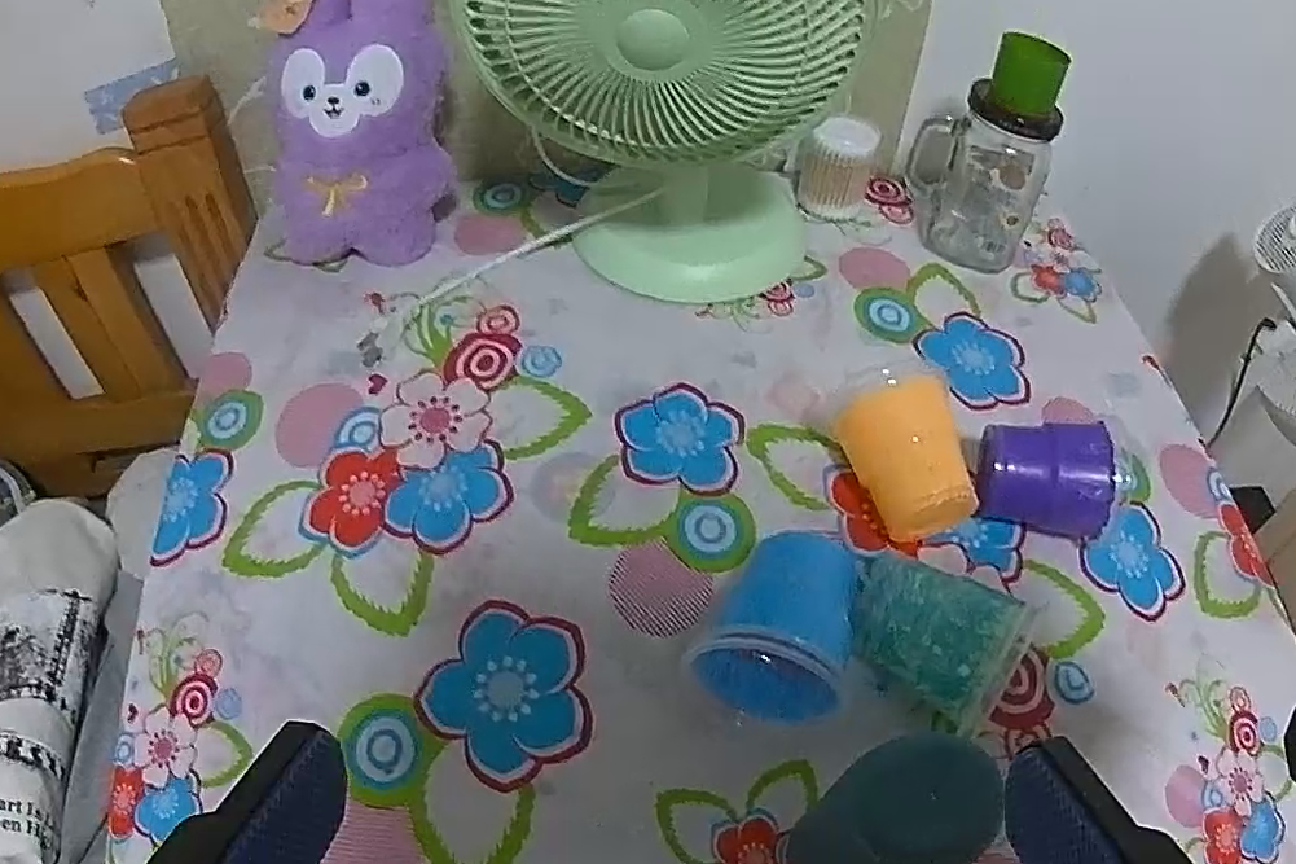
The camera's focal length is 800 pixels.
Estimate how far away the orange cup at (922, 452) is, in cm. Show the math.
Actual span ≈ 6.3 cm
Opposite edges: (857, 482), (961, 435)
Span in the image = √((961 - 857)² + (482 - 435)²) = 114 px
Distance from the camera = focal length · actual span / span in the image = 800 · 6.3 / 114 = 44.2 cm
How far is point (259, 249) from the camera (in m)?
0.568
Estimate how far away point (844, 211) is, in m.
0.614
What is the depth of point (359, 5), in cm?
44.6
